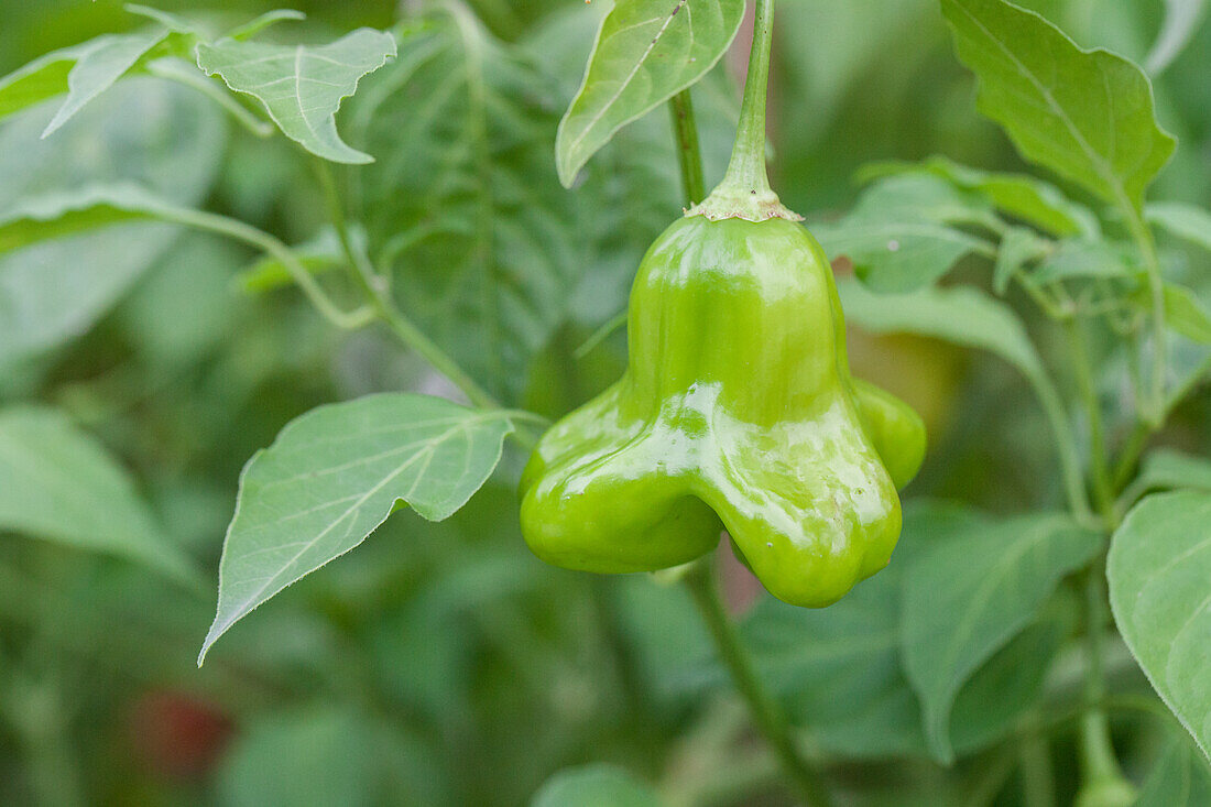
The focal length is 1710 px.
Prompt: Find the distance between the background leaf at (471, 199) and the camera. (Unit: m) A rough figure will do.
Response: The camera is 0.31 metres from the background leaf at (471, 199).

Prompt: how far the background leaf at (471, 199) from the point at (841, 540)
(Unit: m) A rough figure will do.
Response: Estimated: 0.12 metres.

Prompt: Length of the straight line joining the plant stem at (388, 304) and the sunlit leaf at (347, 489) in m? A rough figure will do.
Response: Approximately 0.07 metres.

